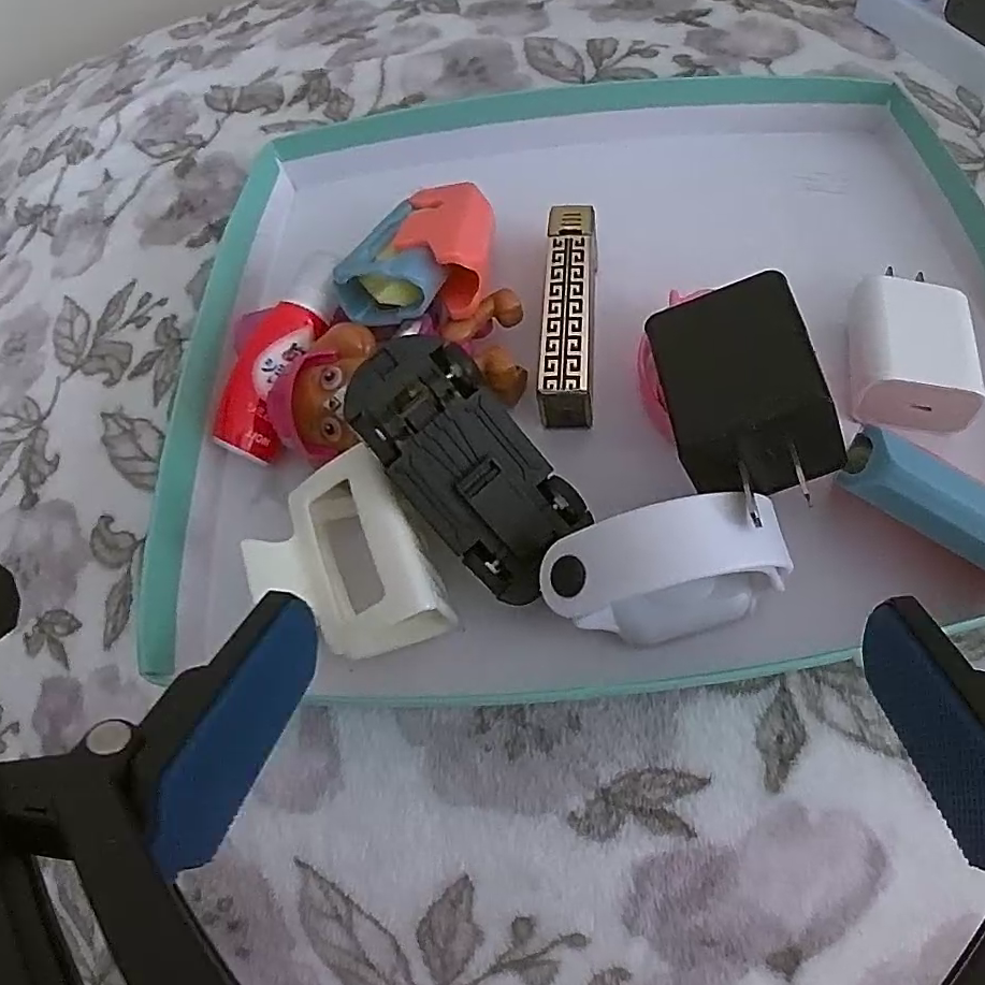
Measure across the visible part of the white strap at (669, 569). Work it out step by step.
True size: about 5.8 cm
Edges: (545, 604), (784, 538)
Size in the image = sqrt((784 - 545)^2 + (604 - 538)^2) = 248 px
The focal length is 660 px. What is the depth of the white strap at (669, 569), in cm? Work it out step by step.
Distance = focal length * true size / size in the image = 660 * 5.8 / 248 = 15.4 cm
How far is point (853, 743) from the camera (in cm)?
15.5
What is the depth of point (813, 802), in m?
0.147
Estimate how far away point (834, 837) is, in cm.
14.1
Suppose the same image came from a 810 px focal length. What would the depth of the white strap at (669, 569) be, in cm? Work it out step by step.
Distance = focal length * true size / size in the image = 810 * 5.8 / 248 = 18.9 cm
